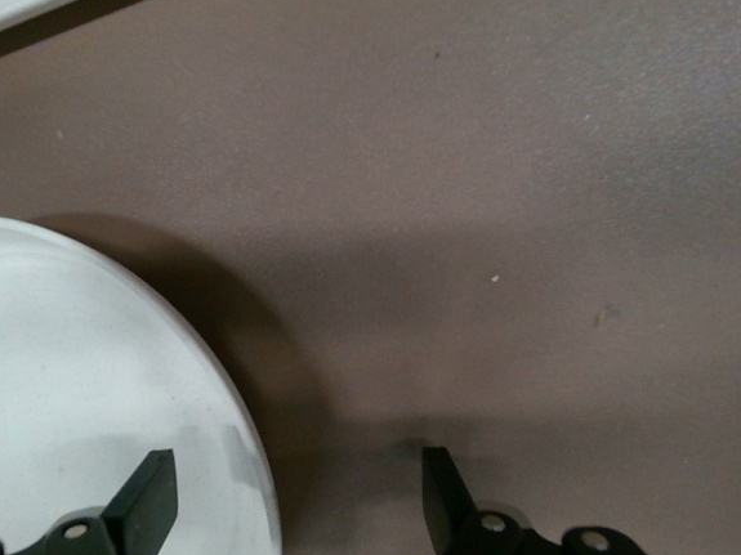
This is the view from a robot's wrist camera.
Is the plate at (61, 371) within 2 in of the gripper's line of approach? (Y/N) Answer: N
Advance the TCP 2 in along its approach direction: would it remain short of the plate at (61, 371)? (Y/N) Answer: N
